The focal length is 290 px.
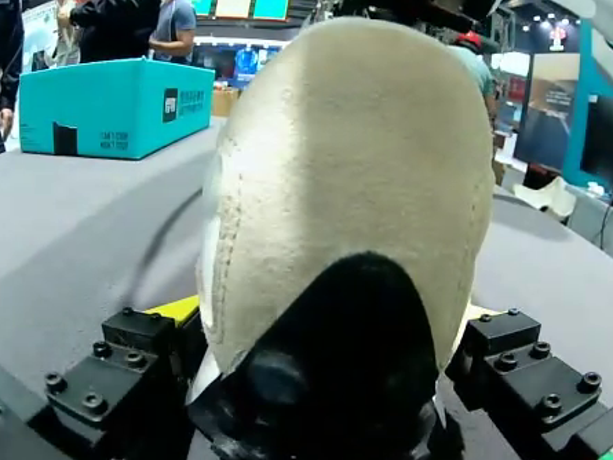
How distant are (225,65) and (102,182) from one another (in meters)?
4.43

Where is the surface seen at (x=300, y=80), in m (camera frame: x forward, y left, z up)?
(0.051, 0.002, 0.029)

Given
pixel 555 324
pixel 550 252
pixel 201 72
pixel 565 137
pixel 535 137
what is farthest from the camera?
pixel 535 137

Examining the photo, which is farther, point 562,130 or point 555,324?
point 562,130

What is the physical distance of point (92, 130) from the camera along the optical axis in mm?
322

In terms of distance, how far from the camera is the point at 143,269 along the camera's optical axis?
0.520ft

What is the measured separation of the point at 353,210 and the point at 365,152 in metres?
0.01

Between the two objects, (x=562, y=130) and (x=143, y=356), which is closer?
(x=143, y=356)

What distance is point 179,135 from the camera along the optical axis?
0.49 metres

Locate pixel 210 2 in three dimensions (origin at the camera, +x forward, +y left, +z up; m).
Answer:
(3.571, 1.744, 3.700)

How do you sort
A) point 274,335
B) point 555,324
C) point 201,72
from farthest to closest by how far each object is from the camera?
point 201,72 → point 555,324 → point 274,335

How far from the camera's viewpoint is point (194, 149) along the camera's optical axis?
0.44m

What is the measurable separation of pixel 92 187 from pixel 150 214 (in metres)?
0.11

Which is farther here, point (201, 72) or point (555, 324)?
point (201, 72)

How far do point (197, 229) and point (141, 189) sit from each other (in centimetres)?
11.0

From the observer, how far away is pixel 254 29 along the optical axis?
3808mm

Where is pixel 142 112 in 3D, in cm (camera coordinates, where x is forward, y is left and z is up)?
(33.0, 22.9, 15.1)

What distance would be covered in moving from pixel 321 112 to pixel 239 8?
5.19m

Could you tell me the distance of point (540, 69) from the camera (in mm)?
2616

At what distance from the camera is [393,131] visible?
0.169 feet

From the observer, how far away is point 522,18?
2.54 metres

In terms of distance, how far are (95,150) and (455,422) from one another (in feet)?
1.58

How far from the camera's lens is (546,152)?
112.60 inches
